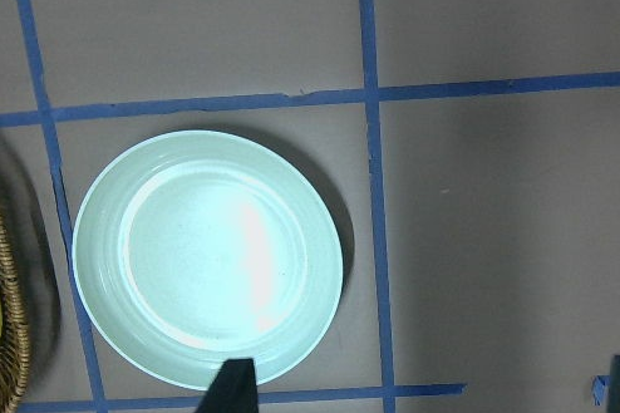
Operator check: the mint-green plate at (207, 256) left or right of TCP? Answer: Should be left.
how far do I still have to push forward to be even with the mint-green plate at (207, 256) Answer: About 28.3 cm.
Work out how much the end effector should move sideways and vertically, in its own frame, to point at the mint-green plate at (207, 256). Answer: It's 15.6 cm to the left and 3.9 cm down in the gripper's frame.
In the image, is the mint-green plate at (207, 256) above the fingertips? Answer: Yes.
